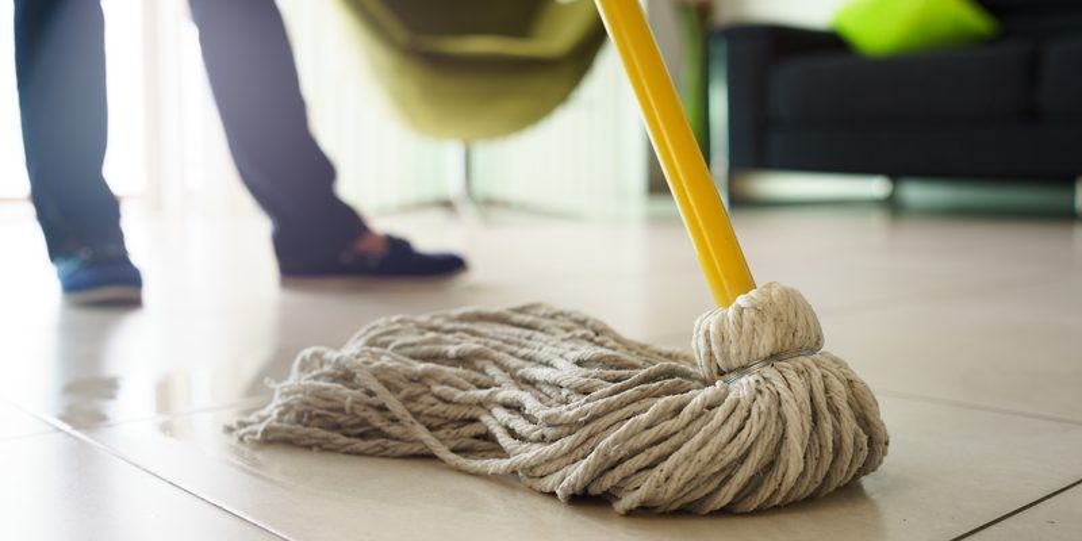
| pixel 364,281 to the sofa armrest near 755,77 dist | 213 centimeters |
| the shoe sole near 363,280/the sofa cushion near 902,85 closer to camera | the shoe sole |
| camera range to the blue sneaker near 382,264 | 268 centimeters |
| pixel 1066,54 z-depth | 396 centimeters |
| depth of the sofa armrest near 755,77 | 461 centimeters |
| the blue sneaker near 382,264 → the shoe sole near 363,280 length | 4 centimeters |
